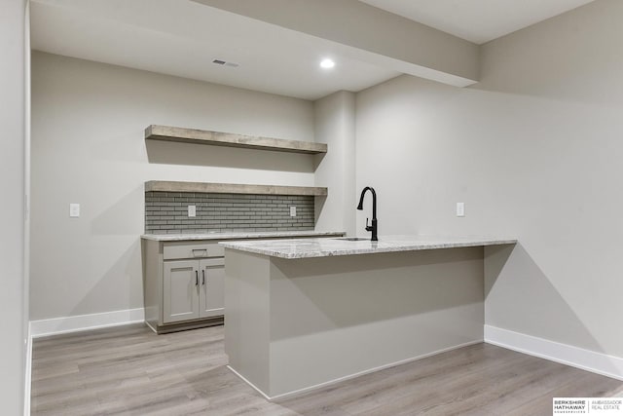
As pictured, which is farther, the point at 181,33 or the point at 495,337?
the point at 495,337

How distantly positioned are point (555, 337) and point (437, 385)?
111cm

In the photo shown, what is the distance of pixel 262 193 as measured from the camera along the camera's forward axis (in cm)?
455

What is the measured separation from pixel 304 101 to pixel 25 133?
3604mm

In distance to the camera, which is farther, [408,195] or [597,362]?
[408,195]

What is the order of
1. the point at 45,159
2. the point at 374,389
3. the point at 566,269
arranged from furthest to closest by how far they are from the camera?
the point at 45,159 → the point at 566,269 → the point at 374,389

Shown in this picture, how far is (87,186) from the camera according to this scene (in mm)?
3840

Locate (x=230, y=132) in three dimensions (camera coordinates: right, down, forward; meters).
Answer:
(-0.90, -0.83, 4.61)

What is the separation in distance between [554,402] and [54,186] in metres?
4.10

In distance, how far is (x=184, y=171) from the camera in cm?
433

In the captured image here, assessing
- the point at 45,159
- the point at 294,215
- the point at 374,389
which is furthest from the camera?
the point at 294,215

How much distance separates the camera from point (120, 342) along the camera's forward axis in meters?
3.43

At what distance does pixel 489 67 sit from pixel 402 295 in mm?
2032

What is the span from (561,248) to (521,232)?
307 millimetres

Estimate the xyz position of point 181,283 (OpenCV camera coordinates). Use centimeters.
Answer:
(-117, 68, 373)

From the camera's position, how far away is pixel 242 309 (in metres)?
2.65

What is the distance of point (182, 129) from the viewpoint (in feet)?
13.2

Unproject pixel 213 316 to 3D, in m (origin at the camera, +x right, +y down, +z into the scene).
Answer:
(-0.92, 1.02, 3.89)

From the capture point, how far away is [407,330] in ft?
9.64

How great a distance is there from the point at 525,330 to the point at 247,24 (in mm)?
2961

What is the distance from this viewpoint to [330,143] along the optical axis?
4957 millimetres

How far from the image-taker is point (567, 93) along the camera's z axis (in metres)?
2.93
